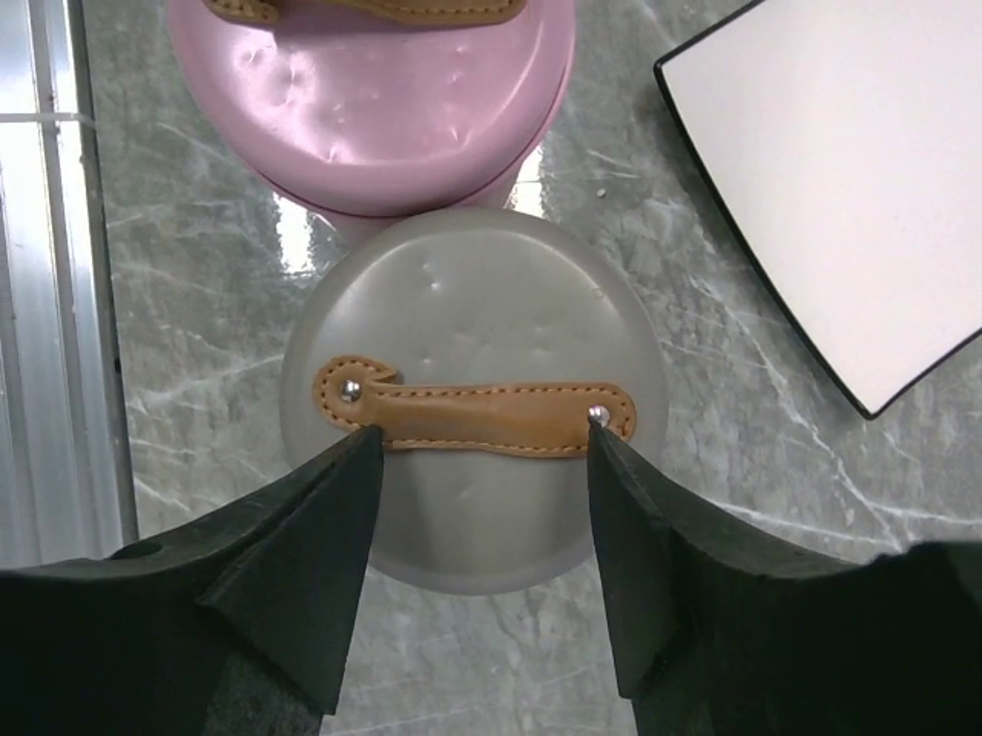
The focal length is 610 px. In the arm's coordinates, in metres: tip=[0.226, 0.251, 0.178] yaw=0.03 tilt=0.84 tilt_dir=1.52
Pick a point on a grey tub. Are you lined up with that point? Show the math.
Grey tub: pixel (476, 307)
Spot straight below the gripper: (480, 439)
Gap right in the picture ≈ -0.001 m
Gap up in the picture ≈ 0.033 m
Picture right, in the arm's axes = (cos(yaw), sin(yaw)) = (cos(0.03), sin(0.03)) = (1.000, 0.030)
Picture up, in the arm's axes = (-sin(yaw), cos(yaw)) = (-0.030, 1.000)
Move = gap right × picture right + gap up × picture up = -0.001 × (1.000, 0.030) + 0.033 × (-0.030, 1.000) = (-0.002, 0.033) m
Target = tip + move = (0.226, 0.251) + (-0.002, 0.033) = (0.224, 0.284) m
Length of the move = √((-0.002)² + 0.033²) = 0.033 m
Lined up (within 0.02 m)? 0.033 ≥ 0.02, so no
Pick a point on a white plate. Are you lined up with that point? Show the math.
White plate: pixel (829, 169)
Spot straight below the gripper: (480, 439)
Gap right in the picture ≈ 0.191 m
Gap up in the picture ≈ 0.115 m
Picture right, in the arm's axes = (cos(yaw), sin(yaw)) = (cos(0.03), sin(0.03)) = (1.000, 0.030)
Picture up, in the arm's axes = (-sin(yaw), cos(yaw)) = (-0.030, 1.000)
Move = gap right × picture right + gap up × picture up = 0.191 × (1.000, 0.030) + 0.115 × (-0.030, 1.000) = (0.188, 0.121) m
Target = tip + move = (0.226, 0.251) + (0.188, 0.121) = (0.414, 0.372) m
Length of the move = √(0.188² + 0.121²) = 0.224 m
Lined up (within 0.02 m)? 0.224 ≥ 0.02, so no
